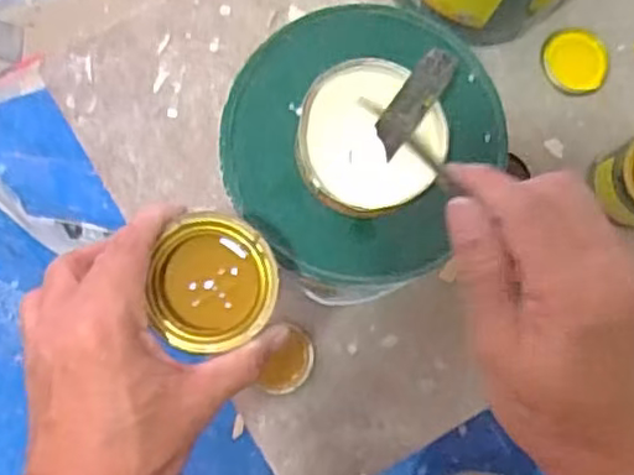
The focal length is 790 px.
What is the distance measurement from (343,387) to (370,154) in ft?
0.89

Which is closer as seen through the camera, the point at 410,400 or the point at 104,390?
the point at 104,390

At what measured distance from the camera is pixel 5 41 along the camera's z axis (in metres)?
1.24

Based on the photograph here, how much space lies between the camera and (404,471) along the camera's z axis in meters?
1.22

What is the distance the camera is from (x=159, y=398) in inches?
14.49

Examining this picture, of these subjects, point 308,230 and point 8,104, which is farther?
point 8,104

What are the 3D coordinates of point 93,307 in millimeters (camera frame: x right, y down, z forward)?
(-104, 33, 367)

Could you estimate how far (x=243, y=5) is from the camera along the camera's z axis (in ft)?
2.25

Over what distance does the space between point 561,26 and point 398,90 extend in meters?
0.32

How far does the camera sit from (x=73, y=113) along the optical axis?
2.196ft

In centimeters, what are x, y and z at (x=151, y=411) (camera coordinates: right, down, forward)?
(-7.7, 8.1, 36.3)

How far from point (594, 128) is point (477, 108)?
0.859 feet

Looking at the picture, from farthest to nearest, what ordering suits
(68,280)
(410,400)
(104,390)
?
(410,400) > (68,280) > (104,390)

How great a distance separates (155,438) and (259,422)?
30.1 cm

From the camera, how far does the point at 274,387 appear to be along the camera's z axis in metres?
0.65

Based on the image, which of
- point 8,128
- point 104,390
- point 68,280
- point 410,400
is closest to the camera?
point 104,390

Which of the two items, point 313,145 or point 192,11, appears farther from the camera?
point 192,11

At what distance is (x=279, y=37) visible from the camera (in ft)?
1.57

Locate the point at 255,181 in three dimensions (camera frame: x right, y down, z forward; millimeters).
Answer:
(-37, -34, 473)

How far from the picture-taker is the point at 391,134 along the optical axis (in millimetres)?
451

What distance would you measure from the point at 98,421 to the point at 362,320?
1.130ft

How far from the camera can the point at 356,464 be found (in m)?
0.66

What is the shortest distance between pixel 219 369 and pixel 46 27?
1.02 m
